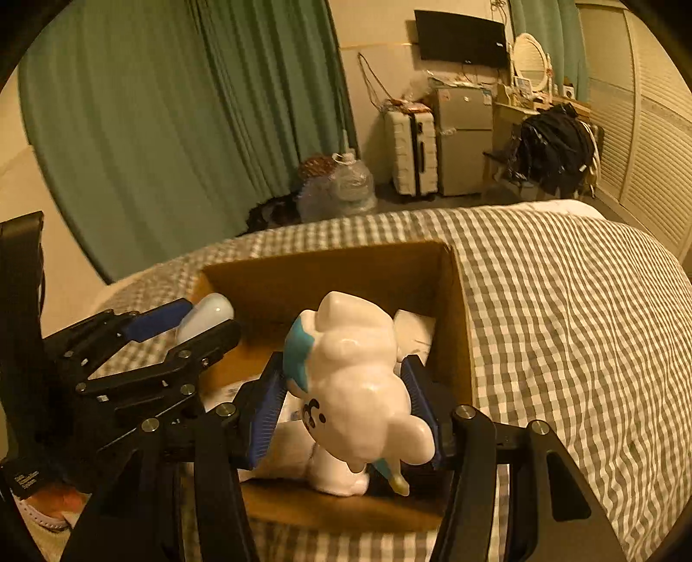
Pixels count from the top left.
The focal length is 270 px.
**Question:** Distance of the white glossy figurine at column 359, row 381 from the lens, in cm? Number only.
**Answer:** 8.7

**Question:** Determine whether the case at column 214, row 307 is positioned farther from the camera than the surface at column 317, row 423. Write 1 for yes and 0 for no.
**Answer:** 1

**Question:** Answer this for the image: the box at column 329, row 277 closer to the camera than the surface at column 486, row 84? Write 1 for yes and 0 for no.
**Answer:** 1

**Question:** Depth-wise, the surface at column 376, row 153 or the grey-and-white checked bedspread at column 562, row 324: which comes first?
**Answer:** grey-and-white checked bedspread at column 562, row 324

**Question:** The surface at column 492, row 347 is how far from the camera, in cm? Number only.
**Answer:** 23.7

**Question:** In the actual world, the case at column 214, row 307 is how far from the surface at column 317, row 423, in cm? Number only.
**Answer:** 10.2

